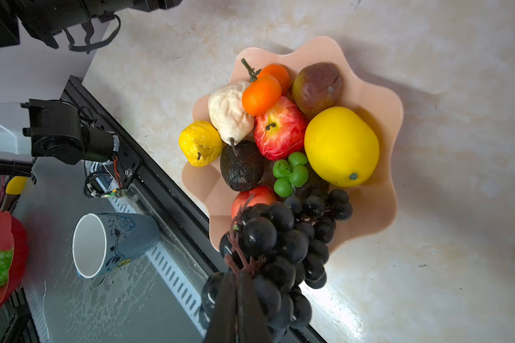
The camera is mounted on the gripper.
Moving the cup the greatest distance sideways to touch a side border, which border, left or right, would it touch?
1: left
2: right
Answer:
2
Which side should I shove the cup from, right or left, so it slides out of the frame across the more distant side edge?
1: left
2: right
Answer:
1
